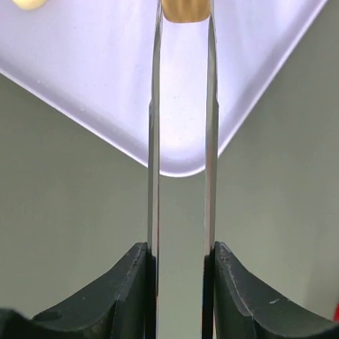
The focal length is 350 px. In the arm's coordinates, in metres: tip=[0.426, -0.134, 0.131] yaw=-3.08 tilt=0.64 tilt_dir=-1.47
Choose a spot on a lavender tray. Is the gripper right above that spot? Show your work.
Lavender tray: pixel (85, 73)
Going straight down, the gripper lands at: (186, 197)
Gap right in the image ≈ -0.069 m
Gap up in the image ≈ 0.088 m
Image right, in the arm's axes = (cos(yaw), sin(yaw)) = (cos(-3.08), sin(-3.08)) = (-0.998, -0.062)
Image up, in the arm's axes = (-sin(yaw), cos(yaw)) = (0.062, -0.998)
Move = gap right × image right + gap up × image up = -0.069 × (-0.998, -0.062) + 0.088 × (0.062, -0.998) = (0.074, -0.084) m
Target = tip + move = (0.426, -0.134) + (0.074, -0.084) = (0.500, -0.218) m
Distance to move = √(0.074² + (-0.084)²) = 0.112 m
Lined up (within 0.02 m)? 0.112 ≥ 0.02, so no
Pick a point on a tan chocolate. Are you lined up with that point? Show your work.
Tan chocolate: pixel (184, 7)
Going straight down, the gripper lands at: (186, 197)
Gap right in the image ≈ 0.001 m
Gap up in the image ≈ 0.104 m
Image right, in the arm's axes = (cos(yaw), sin(yaw)) = (cos(-3.08), sin(-3.08)) = (-0.998, -0.062)
Image up, in the arm's axes = (-sin(yaw), cos(yaw)) = (0.062, -0.998)
Move = gap right × image right + gap up × image up = 0.001 × (-0.998, -0.062) + 0.104 × (0.062, -0.998) = (0.005, -0.104) m
Target = tip + move = (0.426, -0.134) + (0.005, -0.104) = (0.431, -0.238) m
Distance to move = √(0.005² + (-0.104)²) = 0.104 m
Lined up (within 0.02 m)? 0.104 ≥ 0.02, so no
